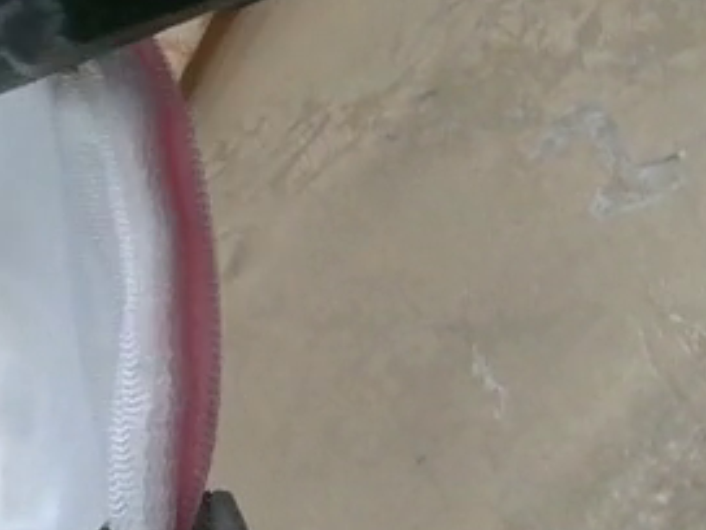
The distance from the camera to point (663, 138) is 39.6 centimetres.
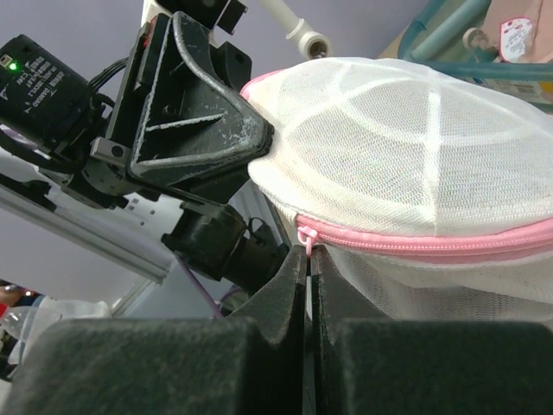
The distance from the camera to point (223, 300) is 58.8 centimetres.
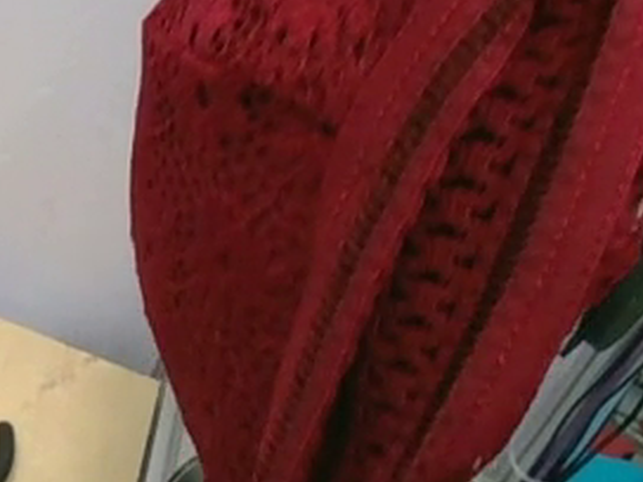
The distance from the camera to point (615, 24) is 10.2 centimetres.
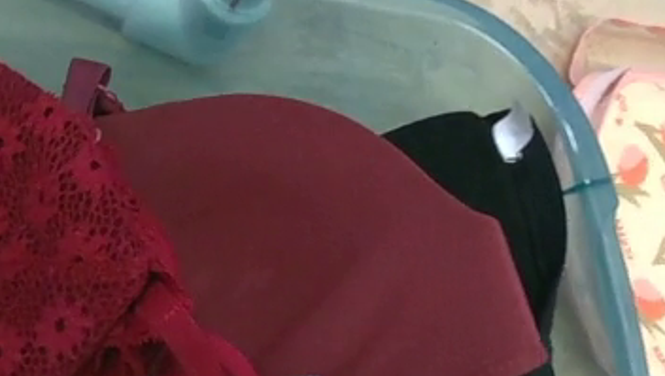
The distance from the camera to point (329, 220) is 22.5 centimetres.
